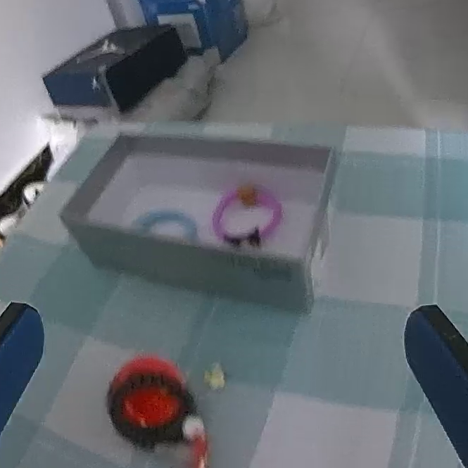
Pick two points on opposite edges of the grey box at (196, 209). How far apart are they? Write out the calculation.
True size ≈ 11.4 cm
Edges: (183, 287), (209, 138)
Size in the image = √((209 − 183)² + (287 − 138)²) = 151 px
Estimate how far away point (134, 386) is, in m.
0.22
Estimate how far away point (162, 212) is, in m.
0.36
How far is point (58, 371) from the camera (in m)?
0.27
